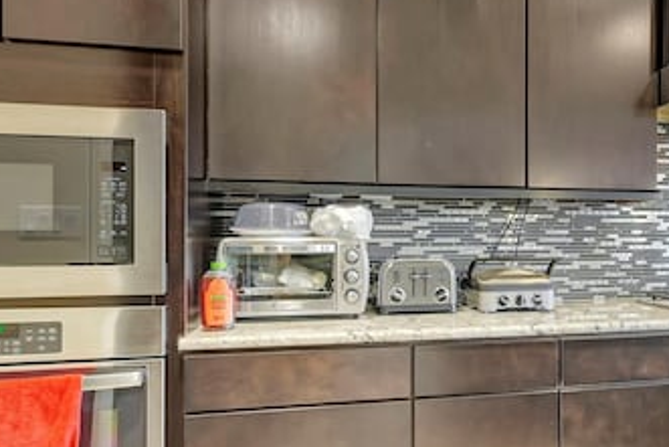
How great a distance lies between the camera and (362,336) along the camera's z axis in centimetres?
165

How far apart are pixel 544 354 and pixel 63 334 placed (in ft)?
4.31

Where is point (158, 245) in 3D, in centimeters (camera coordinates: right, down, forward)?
(-44, 6, 166)

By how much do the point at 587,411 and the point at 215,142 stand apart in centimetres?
144

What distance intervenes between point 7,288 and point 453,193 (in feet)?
4.24

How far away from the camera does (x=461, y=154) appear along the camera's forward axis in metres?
1.99

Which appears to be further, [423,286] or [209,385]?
[423,286]

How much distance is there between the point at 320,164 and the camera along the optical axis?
198 centimetres

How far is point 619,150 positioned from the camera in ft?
6.56

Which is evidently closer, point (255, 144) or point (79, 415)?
point (79, 415)

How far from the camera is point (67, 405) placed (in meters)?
1.59

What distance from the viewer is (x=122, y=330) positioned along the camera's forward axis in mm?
1644

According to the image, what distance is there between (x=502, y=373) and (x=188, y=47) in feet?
4.29

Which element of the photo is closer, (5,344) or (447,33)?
(5,344)

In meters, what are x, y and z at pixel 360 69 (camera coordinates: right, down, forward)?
(0.10, -0.51, 1.98)

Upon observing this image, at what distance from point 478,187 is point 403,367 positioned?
0.71 m

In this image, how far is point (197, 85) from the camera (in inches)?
74.3

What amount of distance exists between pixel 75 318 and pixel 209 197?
2.26 ft

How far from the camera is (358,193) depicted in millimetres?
2026

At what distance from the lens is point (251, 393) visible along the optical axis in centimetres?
166

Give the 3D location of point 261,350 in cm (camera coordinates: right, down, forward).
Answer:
(-18, 35, 166)
